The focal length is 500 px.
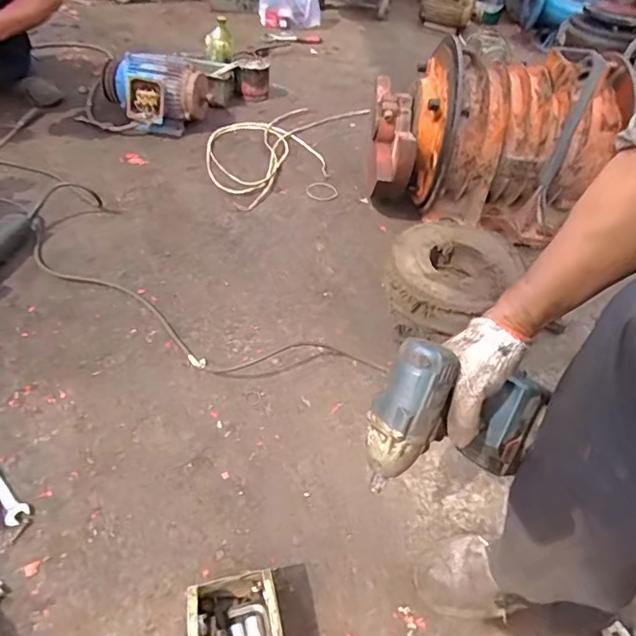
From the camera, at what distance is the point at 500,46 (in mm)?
1762

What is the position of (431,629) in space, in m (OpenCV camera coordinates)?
(0.150, 0.412, 0.662)

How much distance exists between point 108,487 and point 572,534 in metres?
0.619

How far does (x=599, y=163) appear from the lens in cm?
108.7

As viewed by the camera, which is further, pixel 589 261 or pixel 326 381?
pixel 326 381

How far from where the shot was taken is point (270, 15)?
71.55 inches

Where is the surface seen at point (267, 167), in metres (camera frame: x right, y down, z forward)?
(-0.134, -0.399, 1.329)

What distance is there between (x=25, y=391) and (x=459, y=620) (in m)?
0.754

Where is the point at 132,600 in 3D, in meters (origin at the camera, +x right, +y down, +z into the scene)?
(-0.242, 0.368, 0.652)

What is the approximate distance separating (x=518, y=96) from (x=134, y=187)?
0.900 m

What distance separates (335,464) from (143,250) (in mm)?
634

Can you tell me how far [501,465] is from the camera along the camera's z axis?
1.866ft

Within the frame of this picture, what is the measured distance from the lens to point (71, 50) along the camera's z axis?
1761 millimetres

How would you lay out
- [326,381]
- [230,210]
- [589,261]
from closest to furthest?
[589,261] → [326,381] → [230,210]

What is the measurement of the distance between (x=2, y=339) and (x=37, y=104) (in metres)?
0.910

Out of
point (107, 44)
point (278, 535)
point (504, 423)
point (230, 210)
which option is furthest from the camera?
point (107, 44)

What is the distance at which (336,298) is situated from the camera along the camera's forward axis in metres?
1.059

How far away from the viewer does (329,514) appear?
75.3 centimetres

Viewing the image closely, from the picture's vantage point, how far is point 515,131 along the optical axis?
1.035 metres

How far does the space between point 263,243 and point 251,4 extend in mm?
1254

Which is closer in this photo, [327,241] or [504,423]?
[504,423]

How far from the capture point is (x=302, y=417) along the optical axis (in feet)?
2.811

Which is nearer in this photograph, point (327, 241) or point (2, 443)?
point (2, 443)
